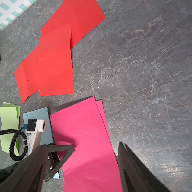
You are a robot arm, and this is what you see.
left or right of the jaws: the light blue paper sheet seen at (35, 114)

left

What is the remaining forward travel for the fingers to reach the light blue paper sheet seen at (35, 114)?

~26.9 cm

